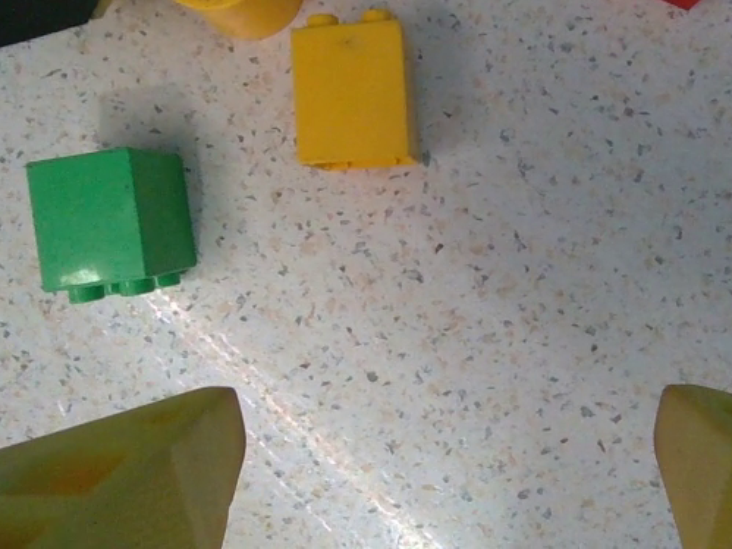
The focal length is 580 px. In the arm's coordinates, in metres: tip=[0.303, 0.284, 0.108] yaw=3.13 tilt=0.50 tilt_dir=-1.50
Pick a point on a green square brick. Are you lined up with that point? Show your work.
Green square brick: pixel (112, 226)
Spot straight below the gripper: (459, 318)
Error right in the image: about -0.098 m
Error up in the image: about 0.032 m
Image right, in the arm's axes = (cos(yaw), sin(yaw)) = (cos(3.13), sin(3.13)) = (-1.000, 0.012)
Image up, in the arm's axes = (-sin(yaw), cos(yaw)) = (-0.012, -1.000)
Move = error right * image right + error up * image up = -0.098 * (-1.000, 0.012) + 0.032 * (-0.012, -1.000) = (0.098, -0.033) m
New position = tip + move = (0.303, 0.284) + (0.098, -0.033) = (0.401, 0.251) m
Length of the move = sqrt(0.098^2 + (-0.033)^2) = 0.103 m
Lined up (within 0.02 m)? 0.103 >= 0.02, so no
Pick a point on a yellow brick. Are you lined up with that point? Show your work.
Yellow brick: pixel (354, 90)
Spot straight below the gripper: (459, 318)
Error right in the image: about -0.028 m
Error up in the image: about 0.069 m
Image right, in the arm's axes = (cos(yaw), sin(yaw)) = (cos(3.13), sin(3.13)) = (-1.000, 0.012)
Image up, in the arm's axes = (-sin(yaw), cos(yaw)) = (-0.012, -1.000)
Move = error right * image right + error up * image up = -0.028 * (-1.000, 0.012) + 0.069 * (-0.012, -1.000) = (0.027, -0.069) m
New position = tip + move = (0.303, 0.284) + (0.027, -0.069) = (0.330, 0.215) m
Length of the move = sqrt(0.027^2 + (-0.069)^2) = 0.074 m
Lined up (within 0.02 m)? 0.074 >= 0.02, so no
